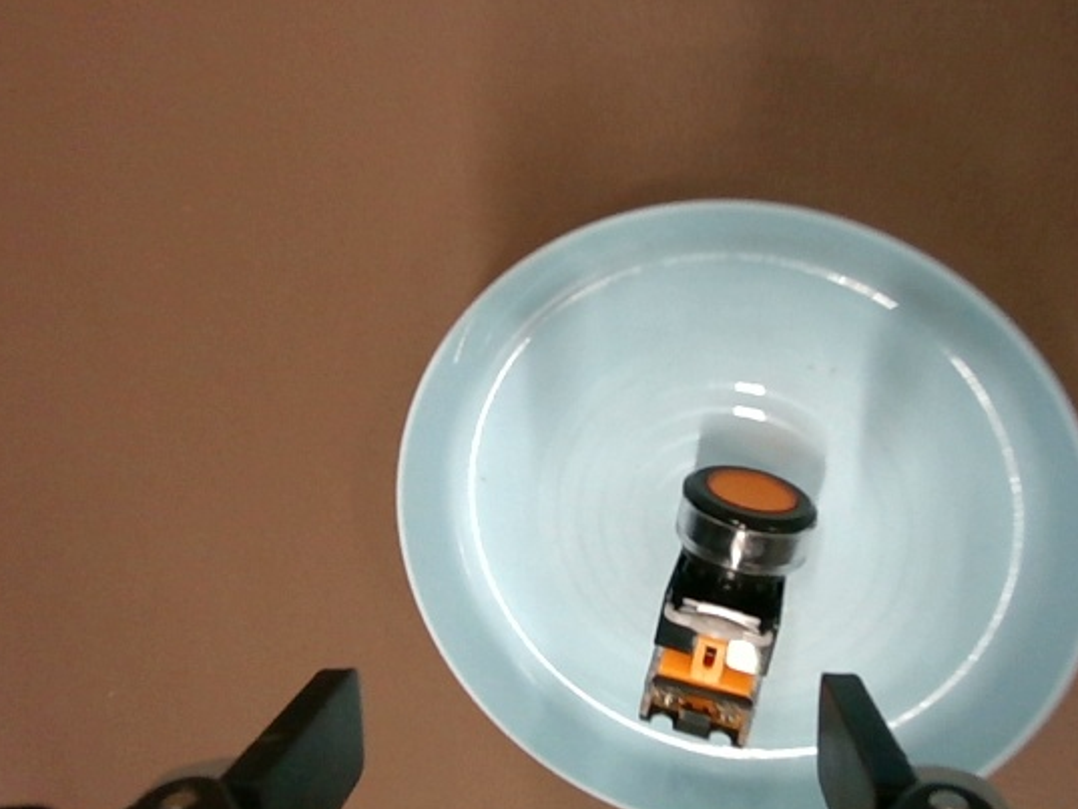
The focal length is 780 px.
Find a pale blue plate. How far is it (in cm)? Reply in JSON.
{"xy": [555, 536], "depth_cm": 22.8}
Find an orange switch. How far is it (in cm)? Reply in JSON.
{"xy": [727, 597], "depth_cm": 19.0}
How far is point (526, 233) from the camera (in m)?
0.210
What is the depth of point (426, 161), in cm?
21.0
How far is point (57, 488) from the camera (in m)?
0.280
